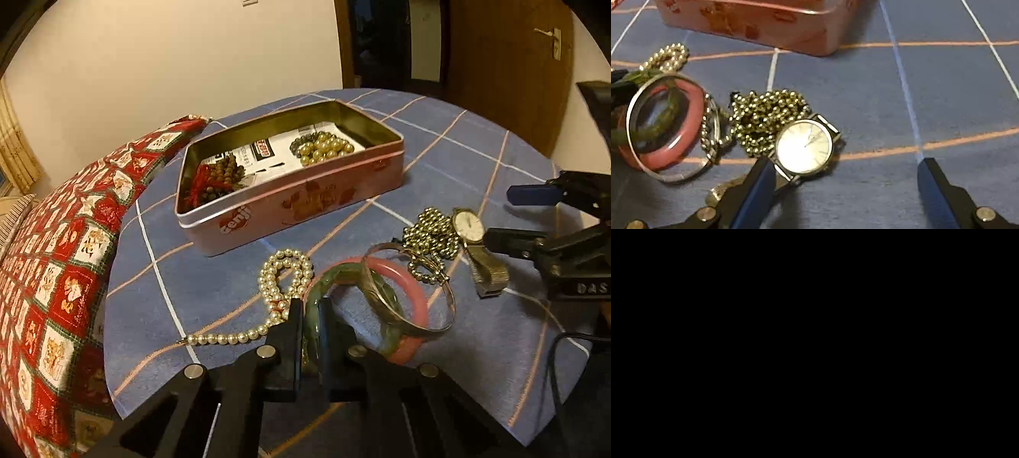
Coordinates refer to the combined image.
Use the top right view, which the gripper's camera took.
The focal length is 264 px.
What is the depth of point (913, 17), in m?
0.226
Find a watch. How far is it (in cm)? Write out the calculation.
Position in the image: (805, 148)
Edge pixels: (781, 174), (827, 121)
Apparent size = √((827 − 781)² + (174 − 121)²) = 70 px
True size ≈ 3.9 cm
Depth = focal length × true size / apparent size = 264 × 3.9 / 70 = 14.7 cm
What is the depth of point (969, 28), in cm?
21.9
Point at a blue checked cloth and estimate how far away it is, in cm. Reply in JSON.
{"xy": [980, 81], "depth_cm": 18.0}
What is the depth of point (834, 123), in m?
0.158
